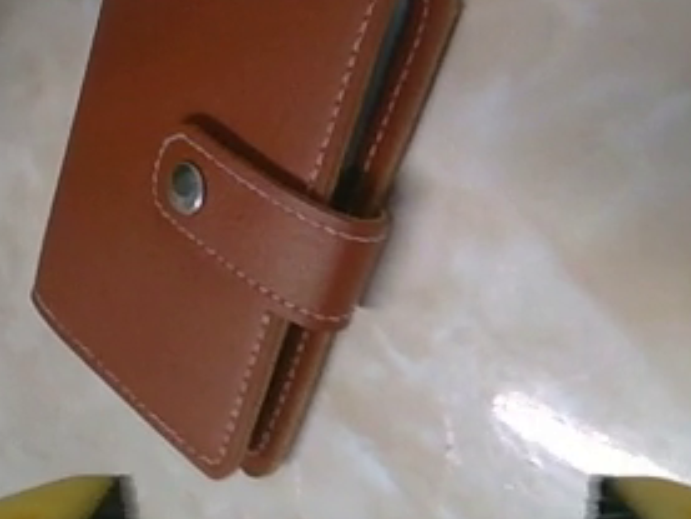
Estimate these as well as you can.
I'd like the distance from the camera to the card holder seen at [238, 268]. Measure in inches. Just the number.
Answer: 7
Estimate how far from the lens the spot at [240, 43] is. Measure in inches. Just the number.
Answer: 7
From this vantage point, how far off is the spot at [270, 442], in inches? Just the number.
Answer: 8
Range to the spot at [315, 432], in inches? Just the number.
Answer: 8
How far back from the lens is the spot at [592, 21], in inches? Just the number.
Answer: 6
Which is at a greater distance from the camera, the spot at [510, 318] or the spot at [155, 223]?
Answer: spot at [155, 223]
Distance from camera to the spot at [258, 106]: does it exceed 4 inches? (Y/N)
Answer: Y
